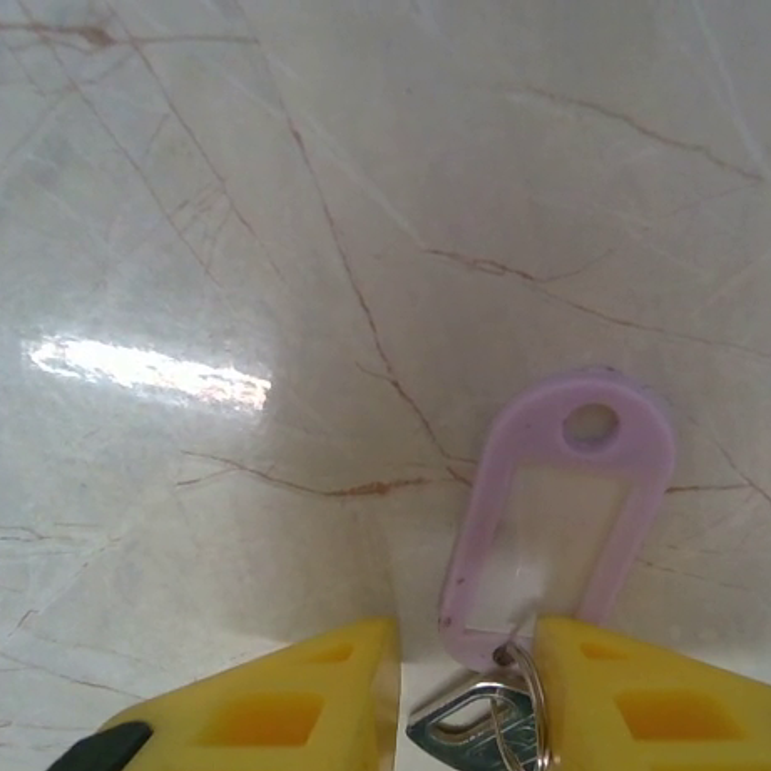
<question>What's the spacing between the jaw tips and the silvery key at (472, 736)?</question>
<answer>20 millimetres</answer>
